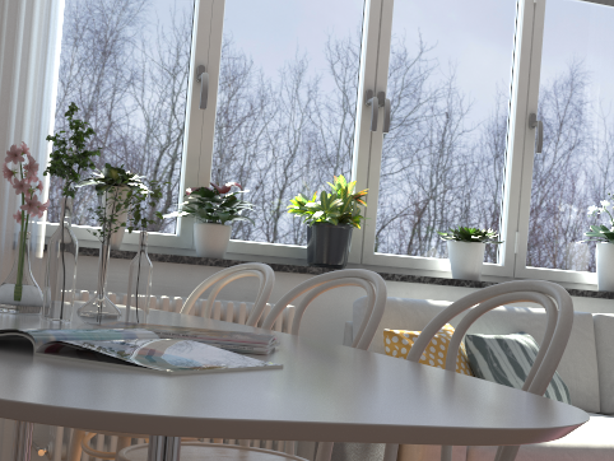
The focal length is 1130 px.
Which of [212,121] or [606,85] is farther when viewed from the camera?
[606,85]

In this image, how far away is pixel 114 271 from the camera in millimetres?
4208

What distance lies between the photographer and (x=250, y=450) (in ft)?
7.96

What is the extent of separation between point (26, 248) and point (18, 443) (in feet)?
1.79

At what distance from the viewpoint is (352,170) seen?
16.0 ft

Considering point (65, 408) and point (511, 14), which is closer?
point (65, 408)

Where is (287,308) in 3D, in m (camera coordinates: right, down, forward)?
(-0.08, 0.30, 4.27)

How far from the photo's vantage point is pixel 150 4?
178 inches

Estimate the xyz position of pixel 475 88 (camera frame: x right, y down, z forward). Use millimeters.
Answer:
(752, -634, 5109)

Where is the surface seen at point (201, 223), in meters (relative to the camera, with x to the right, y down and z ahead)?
(-0.41, -0.03, 4.39)

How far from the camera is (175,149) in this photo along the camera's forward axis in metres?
4.57

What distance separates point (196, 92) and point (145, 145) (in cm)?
30

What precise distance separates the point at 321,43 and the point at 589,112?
138cm

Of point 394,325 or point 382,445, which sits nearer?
point 382,445

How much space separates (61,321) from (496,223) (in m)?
3.33

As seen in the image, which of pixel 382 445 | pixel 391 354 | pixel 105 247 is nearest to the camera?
pixel 105 247

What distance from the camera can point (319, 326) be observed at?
453 centimetres

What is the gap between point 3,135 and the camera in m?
3.97

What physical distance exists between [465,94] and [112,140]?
1.62 m

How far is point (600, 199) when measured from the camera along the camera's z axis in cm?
537

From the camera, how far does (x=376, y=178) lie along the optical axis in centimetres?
487

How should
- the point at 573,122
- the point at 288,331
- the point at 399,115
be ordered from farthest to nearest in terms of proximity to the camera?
the point at 573,122, the point at 399,115, the point at 288,331

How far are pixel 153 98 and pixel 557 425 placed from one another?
3.61 m
